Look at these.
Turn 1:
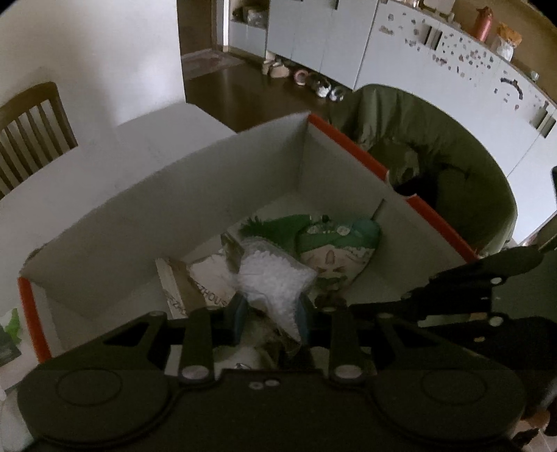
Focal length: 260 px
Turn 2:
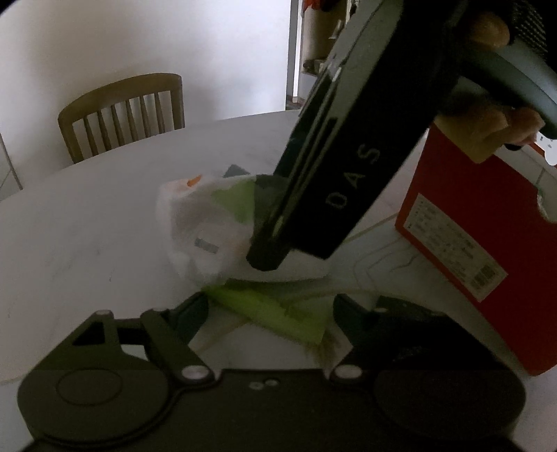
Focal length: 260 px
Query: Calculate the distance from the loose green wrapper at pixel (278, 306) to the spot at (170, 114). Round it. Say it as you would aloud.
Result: ninety-seven centimetres
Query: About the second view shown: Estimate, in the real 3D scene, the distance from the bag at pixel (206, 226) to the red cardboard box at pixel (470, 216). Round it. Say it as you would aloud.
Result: eighteen centimetres
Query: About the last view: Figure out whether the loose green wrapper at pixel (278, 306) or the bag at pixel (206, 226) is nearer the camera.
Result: the bag
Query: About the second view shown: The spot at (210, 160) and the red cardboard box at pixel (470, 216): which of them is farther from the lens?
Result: the spot at (210, 160)
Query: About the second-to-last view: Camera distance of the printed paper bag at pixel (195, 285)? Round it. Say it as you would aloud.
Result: twenty-one centimetres
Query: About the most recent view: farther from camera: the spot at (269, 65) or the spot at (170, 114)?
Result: the spot at (269, 65)
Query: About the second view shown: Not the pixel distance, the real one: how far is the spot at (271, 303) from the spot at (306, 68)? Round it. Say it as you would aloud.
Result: three hundred seven centimetres
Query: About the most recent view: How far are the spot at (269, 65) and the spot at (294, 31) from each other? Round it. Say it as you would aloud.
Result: one hundred eighty-six centimetres
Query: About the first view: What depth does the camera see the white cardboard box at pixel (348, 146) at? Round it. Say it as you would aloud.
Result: twenty-two centimetres
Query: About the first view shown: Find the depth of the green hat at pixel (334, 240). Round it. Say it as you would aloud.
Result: twenty-three centimetres
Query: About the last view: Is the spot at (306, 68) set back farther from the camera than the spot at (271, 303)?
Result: yes
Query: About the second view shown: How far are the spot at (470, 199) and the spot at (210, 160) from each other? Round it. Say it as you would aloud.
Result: twenty-eight centimetres
